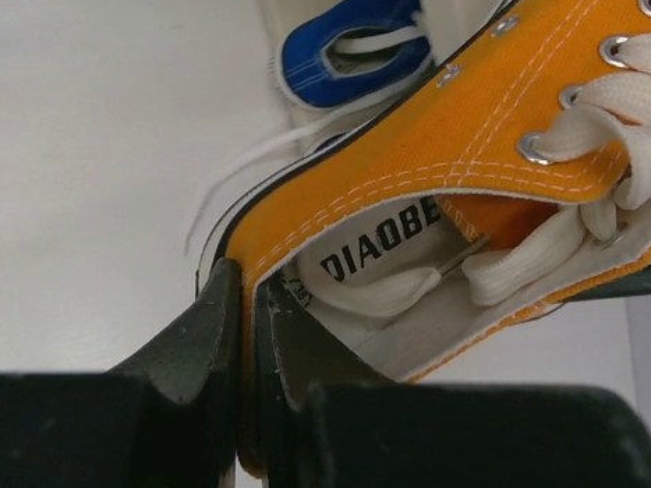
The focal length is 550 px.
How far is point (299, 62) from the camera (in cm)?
37.8
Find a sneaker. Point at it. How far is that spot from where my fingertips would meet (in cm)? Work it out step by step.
Where the fingertips would meet: at (251, 265), depth ≈ 14.9 cm
Sneaker: at (538, 173), depth ≈ 12.8 cm
Ahead = object depth - fingertip depth = 12.8 - 14.9 = -2.1 cm
Right of the fingertips ≈ 6.8 cm
Down from the fingertips ≈ -2.4 cm
Distance = √(ahead² + right² + down²) = √((-2.1)² + 6.8² + (-2.4)²) = 7.5 cm
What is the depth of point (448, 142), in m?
0.13
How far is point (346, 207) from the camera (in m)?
0.13
